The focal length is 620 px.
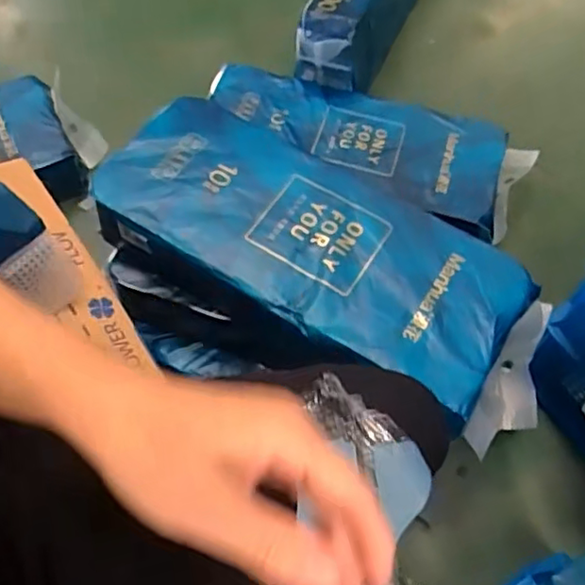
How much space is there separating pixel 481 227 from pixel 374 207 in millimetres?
306

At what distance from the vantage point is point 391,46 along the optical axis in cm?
140.8

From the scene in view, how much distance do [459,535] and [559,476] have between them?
175 millimetres

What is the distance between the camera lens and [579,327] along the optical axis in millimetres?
855

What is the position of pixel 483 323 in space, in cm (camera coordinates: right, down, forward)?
(22.3, 3.6, 72.5)

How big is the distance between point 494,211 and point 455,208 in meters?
0.072

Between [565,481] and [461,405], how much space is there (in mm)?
370

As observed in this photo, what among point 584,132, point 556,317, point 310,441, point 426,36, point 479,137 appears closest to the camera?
point 310,441

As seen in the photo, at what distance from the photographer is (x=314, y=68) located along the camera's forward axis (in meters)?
1.149

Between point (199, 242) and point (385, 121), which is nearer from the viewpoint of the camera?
point (199, 242)

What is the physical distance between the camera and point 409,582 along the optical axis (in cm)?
87.5

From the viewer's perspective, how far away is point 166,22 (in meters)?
1.539

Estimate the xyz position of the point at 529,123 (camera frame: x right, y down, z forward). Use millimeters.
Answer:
(618, -441, 1620)

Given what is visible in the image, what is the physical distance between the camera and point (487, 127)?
1.124m

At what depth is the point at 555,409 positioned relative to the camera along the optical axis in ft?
3.082

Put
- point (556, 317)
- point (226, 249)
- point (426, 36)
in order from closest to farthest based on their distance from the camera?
1. point (226, 249)
2. point (556, 317)
3. point (426, 36)

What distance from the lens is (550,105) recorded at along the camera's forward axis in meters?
1.588

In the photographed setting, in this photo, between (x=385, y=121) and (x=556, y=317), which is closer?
(x=556, y=317)

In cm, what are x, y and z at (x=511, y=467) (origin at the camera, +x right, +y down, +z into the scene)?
(33.9, 27.0, 96.1)

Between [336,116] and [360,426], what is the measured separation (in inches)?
31.56

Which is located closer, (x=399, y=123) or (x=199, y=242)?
(x=199, y=242)

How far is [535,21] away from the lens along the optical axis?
55.04 inches

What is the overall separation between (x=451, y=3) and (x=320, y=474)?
1.382 m
